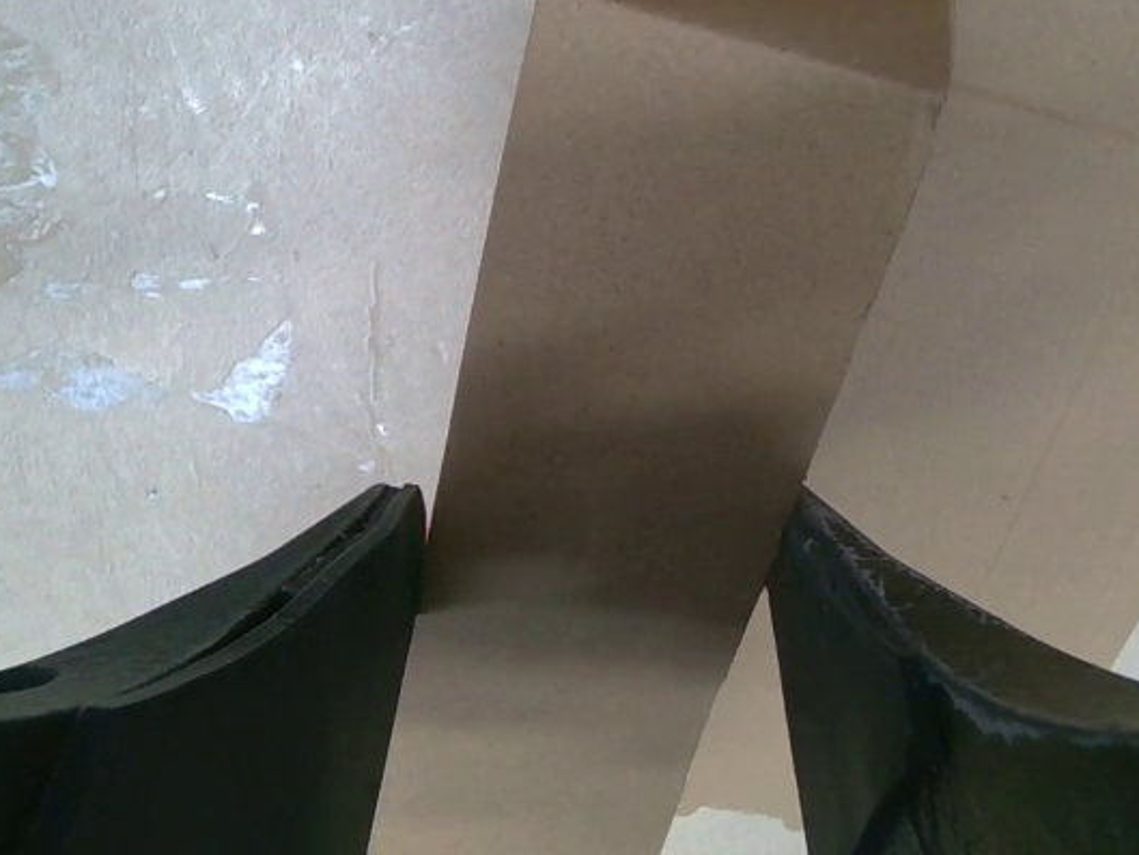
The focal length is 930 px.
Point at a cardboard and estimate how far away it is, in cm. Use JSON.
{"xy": [737, 63], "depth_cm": 10.7}
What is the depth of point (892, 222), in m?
0.113
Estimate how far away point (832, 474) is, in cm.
24.4
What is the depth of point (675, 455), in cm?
12.8
